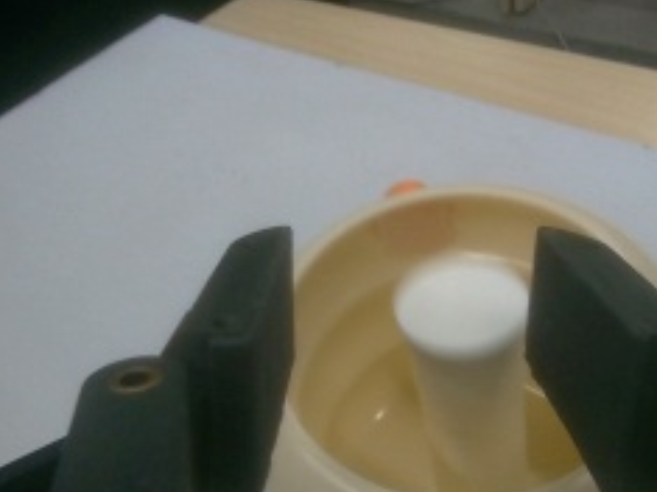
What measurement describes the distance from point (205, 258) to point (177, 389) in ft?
0.797

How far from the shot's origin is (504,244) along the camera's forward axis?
0.167m

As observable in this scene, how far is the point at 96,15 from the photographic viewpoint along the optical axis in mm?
855

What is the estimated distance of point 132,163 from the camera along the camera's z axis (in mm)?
374

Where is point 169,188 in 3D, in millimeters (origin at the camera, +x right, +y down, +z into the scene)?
(-90, -33, 350)

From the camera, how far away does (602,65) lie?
38.5 centimetres

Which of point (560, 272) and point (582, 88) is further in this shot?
point (582, 88)

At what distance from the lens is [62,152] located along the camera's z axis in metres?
0.397

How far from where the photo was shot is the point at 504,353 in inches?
5.54

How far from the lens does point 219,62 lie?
1.433 ft

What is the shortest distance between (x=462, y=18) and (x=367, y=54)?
4.512 feet

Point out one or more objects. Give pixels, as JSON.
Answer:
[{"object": "white round peg", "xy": [459, 306]}]

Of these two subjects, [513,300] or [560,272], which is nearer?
[560,272]

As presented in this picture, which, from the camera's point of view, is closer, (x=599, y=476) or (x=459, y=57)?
(x=599, y=476)

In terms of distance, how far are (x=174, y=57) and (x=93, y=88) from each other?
0.204 feet

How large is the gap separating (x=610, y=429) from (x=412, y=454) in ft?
0.486

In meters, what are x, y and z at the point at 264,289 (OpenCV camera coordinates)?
(-0.009, 0.006, 0.084)

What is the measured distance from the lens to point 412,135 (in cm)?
33.9
